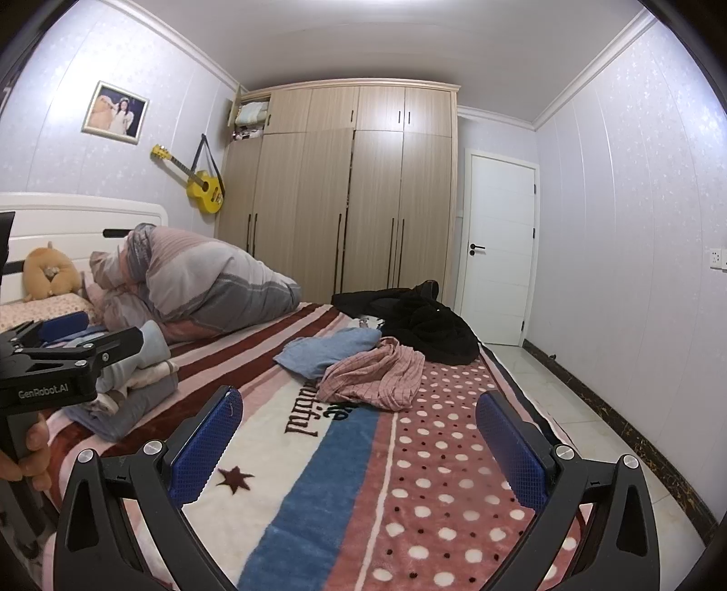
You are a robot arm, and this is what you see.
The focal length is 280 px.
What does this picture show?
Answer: A bedroom seen from a gripper's camera, with clothes and a bunched-up duvet on a colourful bed, a tall wardrobe behind it and a white door to the right.
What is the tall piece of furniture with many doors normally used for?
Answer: Storing clothes
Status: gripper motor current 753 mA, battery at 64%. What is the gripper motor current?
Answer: The gripper motor current is 753 mA.
How far from the rolled duvet seen at (199, 282) is the blanket seen at (317, 477)? Round it. Don't use digits.
Answer: sixty-five centimetres
Check if the blanket seen at (317, 477) is closer to camera than the point at (271, 164).
Answer: yes
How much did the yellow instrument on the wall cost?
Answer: Can't tell from the photo
Estimate how far from the lens the blue garment seen at (327, 350) is. Round it. Don't use digits.
Answer: sixty-three centimetres
